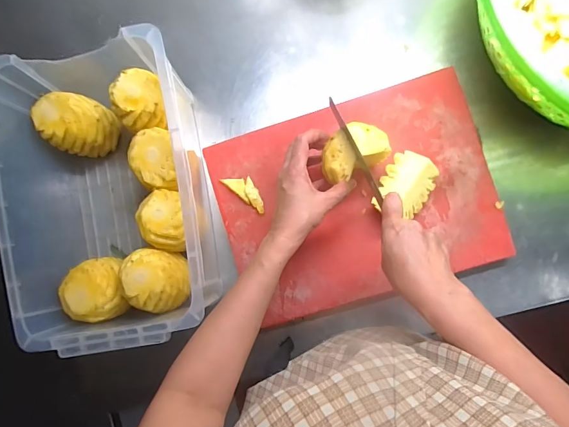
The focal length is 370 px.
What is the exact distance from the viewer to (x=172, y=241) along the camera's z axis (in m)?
0.498

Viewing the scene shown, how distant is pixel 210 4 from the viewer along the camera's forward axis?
0.659 meters

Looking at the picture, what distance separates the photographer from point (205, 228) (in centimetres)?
58.5

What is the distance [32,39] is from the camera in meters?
0.602

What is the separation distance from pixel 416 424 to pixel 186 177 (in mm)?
354

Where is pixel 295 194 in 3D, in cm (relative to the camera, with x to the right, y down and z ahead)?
(1.2, -2.1, 45.4)

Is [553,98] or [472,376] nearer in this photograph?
[472,376]

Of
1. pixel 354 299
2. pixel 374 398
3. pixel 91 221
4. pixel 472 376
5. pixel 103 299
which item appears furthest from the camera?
pixel 91 221

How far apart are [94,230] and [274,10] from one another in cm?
46.8

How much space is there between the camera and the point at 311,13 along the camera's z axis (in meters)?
0.624

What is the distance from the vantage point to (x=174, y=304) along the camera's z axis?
20.12 inches

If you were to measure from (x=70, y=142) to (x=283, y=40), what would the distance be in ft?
1.196

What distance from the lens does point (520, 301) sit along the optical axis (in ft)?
1.807

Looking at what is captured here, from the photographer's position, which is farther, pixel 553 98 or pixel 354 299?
pixel 354 299

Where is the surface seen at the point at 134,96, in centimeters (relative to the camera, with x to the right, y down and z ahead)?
(-20.3, -15.4, 50.9)

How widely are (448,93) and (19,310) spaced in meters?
0.658

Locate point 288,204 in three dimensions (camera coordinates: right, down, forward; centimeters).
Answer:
(0.3, -0.9, 45.3)

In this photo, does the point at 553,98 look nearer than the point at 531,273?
Yes

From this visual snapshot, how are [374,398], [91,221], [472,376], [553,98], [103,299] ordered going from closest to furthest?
[374,398]
[472,376]
[553,98]
[103,299]
[91,221]

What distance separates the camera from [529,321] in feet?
3.769

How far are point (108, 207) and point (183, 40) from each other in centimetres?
30.6

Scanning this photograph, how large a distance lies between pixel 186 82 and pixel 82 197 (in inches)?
10.10

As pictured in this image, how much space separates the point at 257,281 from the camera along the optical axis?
0.422 m
